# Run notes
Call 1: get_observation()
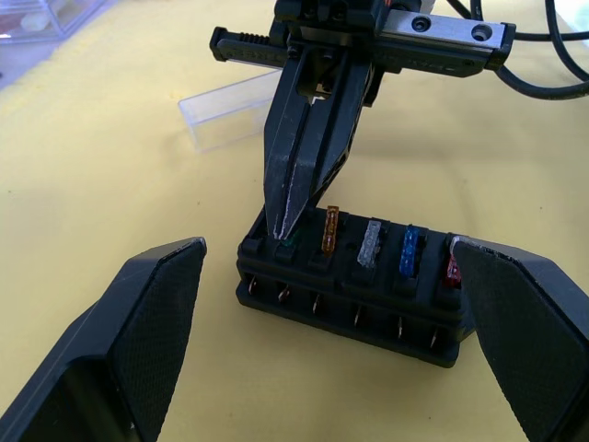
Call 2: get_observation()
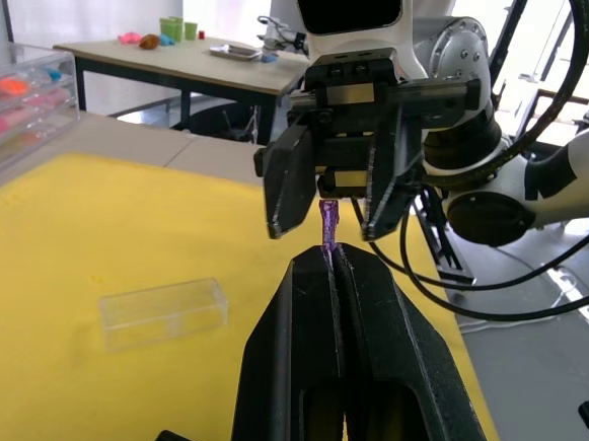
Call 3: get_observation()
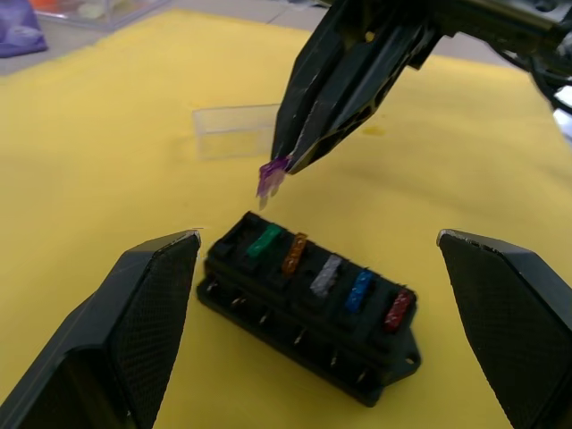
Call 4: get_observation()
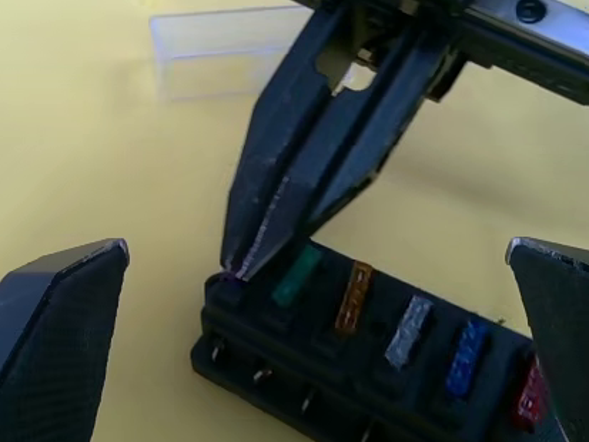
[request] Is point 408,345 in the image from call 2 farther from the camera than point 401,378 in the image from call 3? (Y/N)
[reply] N
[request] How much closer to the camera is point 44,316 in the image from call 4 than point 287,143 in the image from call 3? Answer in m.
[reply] 0.067 m
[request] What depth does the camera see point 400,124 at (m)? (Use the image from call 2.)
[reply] about 0.158 m
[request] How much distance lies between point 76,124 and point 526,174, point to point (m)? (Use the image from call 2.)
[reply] about 0.722 m
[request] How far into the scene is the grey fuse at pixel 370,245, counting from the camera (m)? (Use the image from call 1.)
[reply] about 0.143 m
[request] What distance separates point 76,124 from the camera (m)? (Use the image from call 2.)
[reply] about 0.717 m
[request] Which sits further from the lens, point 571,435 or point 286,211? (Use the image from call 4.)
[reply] point 286,211
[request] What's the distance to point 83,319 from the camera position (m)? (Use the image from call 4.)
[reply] about 0.080 m
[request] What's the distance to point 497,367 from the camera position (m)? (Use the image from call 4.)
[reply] about 0.144 m
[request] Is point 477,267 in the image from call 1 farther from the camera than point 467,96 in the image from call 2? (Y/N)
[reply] N
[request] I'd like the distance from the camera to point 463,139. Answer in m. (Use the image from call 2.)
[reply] about 0.286 m
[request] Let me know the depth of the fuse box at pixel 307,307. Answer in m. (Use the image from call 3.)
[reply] about 0.149 m
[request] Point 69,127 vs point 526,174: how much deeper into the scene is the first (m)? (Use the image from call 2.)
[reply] about 0.365 m
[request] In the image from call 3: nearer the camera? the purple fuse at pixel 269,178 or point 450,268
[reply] point 450,268
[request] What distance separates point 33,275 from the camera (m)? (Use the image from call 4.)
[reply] about 0.073 m
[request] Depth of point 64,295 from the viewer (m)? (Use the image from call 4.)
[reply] about 0.073 m
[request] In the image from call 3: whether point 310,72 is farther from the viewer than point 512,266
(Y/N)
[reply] Y
